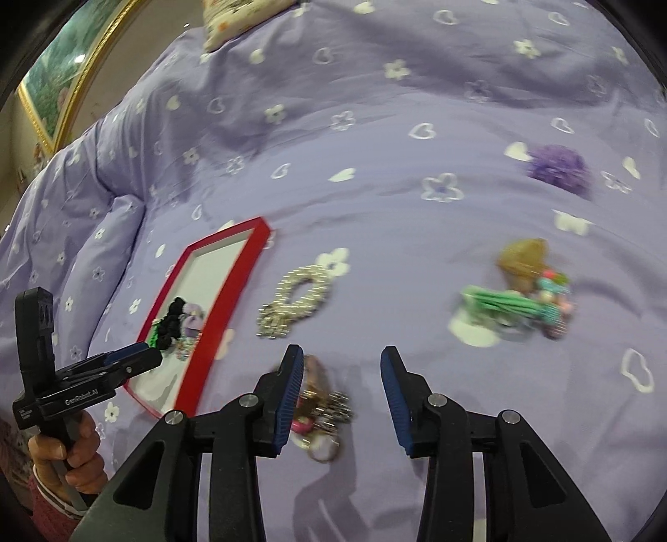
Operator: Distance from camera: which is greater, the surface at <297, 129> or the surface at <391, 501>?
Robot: the surface at <297, 129>
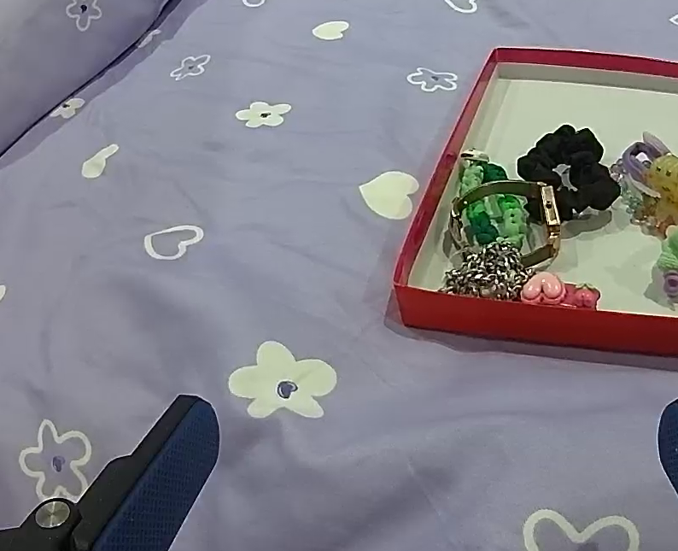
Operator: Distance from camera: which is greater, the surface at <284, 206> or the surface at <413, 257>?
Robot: the surface at <284, 206>
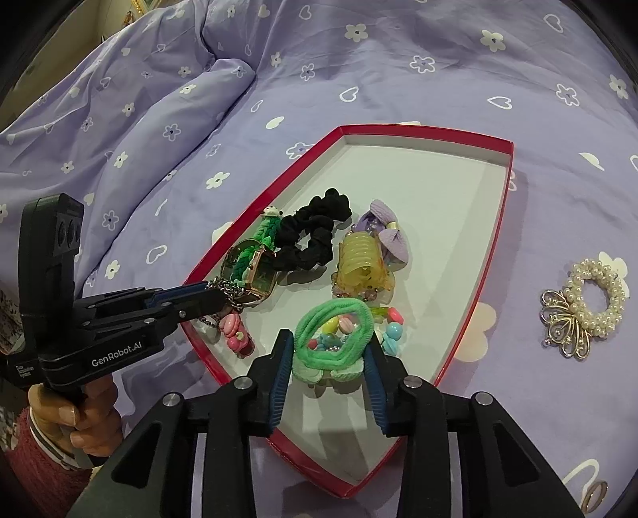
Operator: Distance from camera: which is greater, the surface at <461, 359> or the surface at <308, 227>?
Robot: the surface at <308, 227>
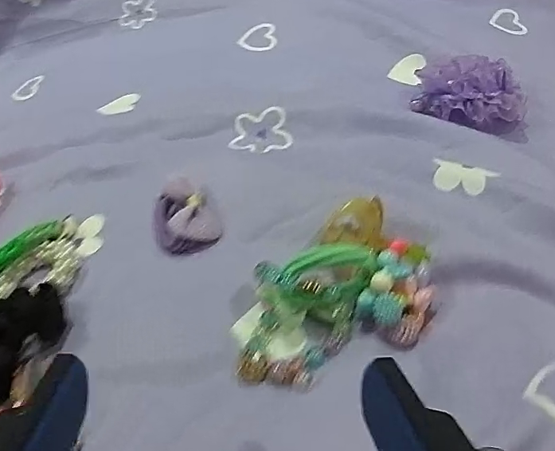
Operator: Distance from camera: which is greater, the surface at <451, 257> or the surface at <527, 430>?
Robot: the surface at <451, 257>
